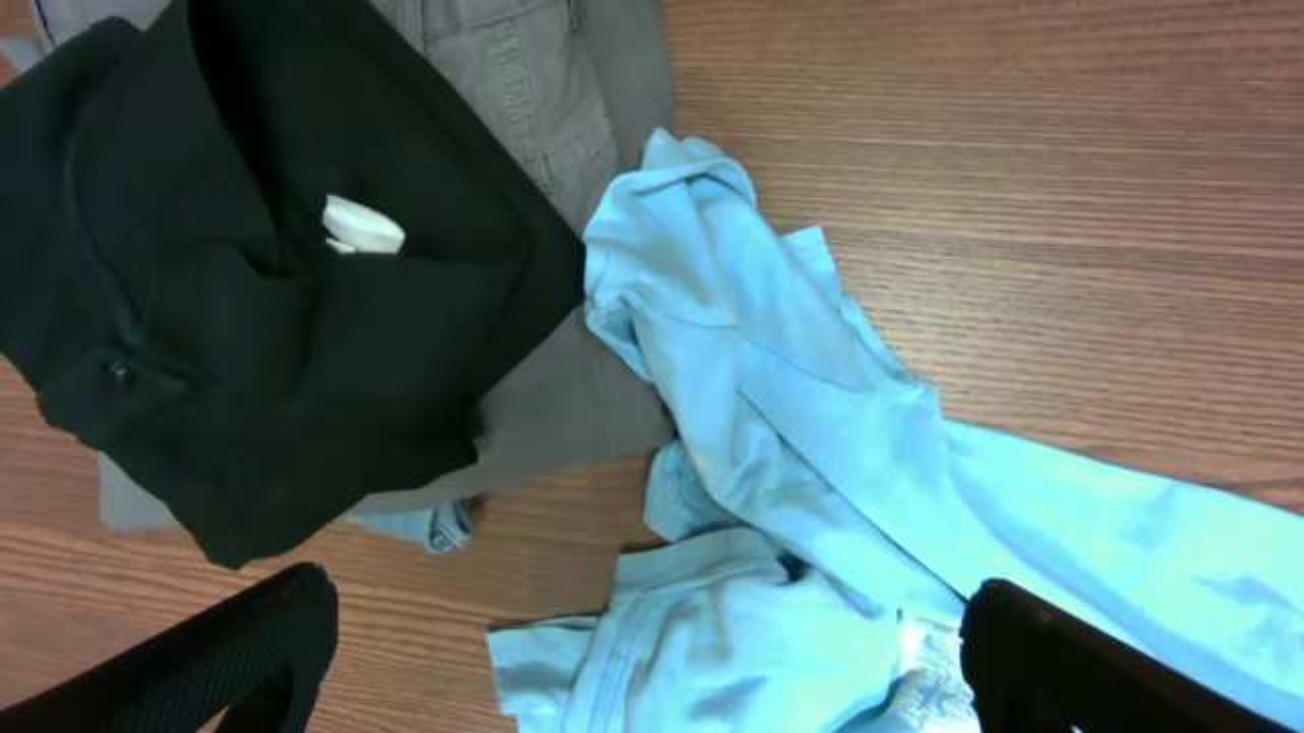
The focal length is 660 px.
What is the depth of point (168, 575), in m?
0.37
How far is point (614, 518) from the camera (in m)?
0.34
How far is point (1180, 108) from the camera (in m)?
0.30
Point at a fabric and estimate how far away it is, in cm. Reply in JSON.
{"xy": [921, 505], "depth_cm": 29.4}
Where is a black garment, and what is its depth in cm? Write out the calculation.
Pixel: (274, 367)
Edge pixels: (74, 40), (435, 477)
Size in pixels = √((435 − 74)² + (477 − 40)²) = 567 px
True size ≈ 20.2 cm
Depth = focal length × true size / size in pixels = 660 × 20.2 / 567 = 23.5 cm
